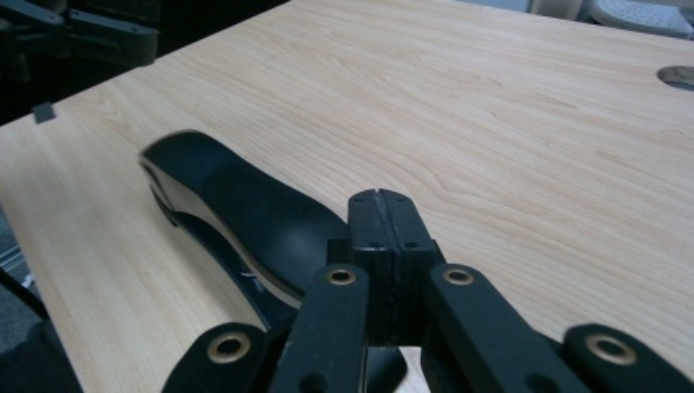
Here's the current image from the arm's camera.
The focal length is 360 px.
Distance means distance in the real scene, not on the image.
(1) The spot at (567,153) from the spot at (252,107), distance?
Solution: 0.300 metres.
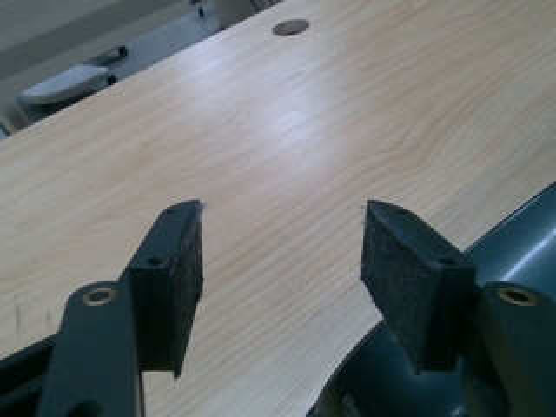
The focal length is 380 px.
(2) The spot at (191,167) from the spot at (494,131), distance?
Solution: 0.247 metres.
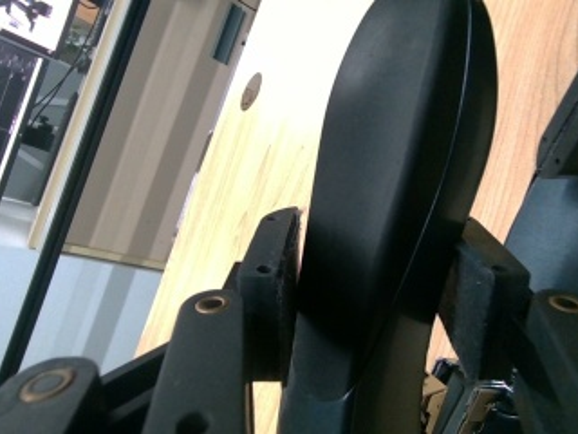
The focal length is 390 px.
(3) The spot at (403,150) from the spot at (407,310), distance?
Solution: 0.028 metres.
